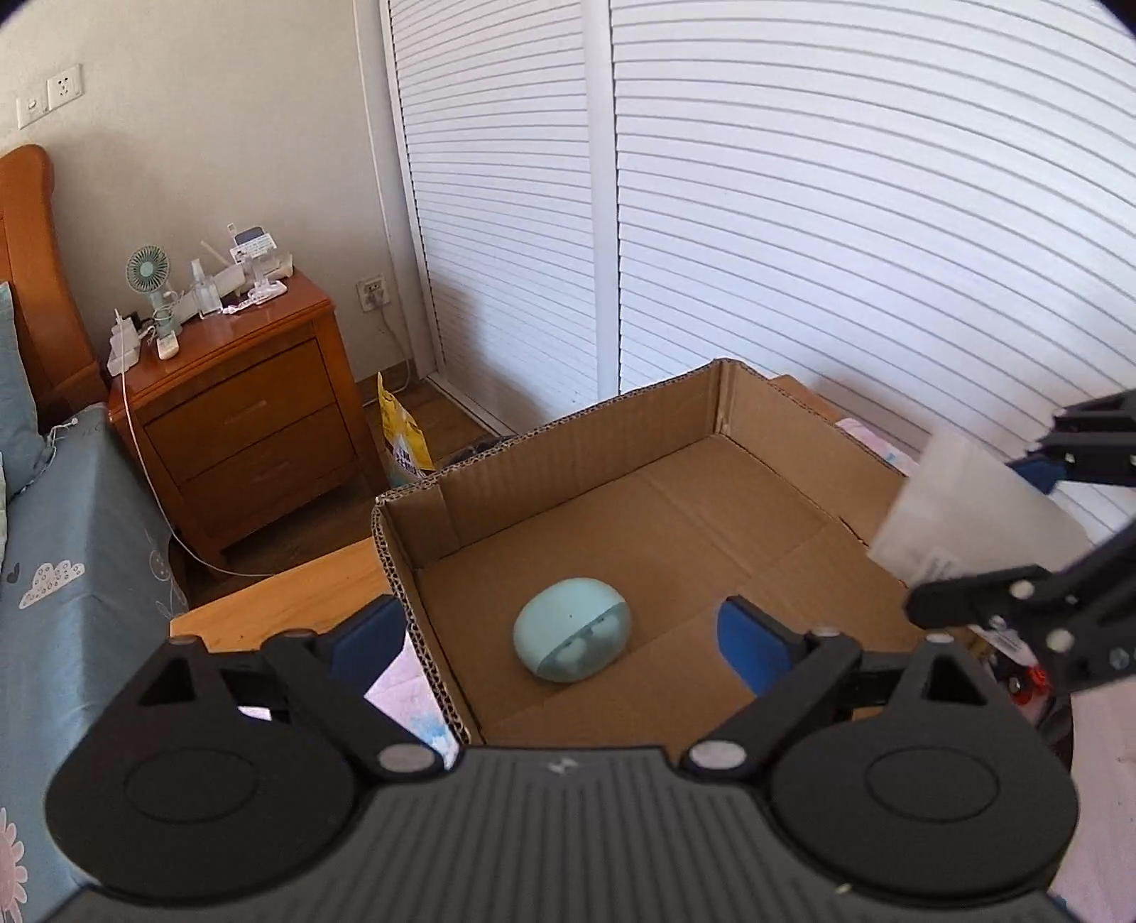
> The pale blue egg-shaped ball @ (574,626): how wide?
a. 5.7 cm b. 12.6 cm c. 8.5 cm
a. 5.7 cm
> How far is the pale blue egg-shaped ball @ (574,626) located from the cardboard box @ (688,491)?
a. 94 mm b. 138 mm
b. 138 mm
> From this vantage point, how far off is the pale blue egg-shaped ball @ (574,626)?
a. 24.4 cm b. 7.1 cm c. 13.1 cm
a. 24.4 cm
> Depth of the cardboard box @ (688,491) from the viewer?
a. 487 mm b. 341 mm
b. 341 mm
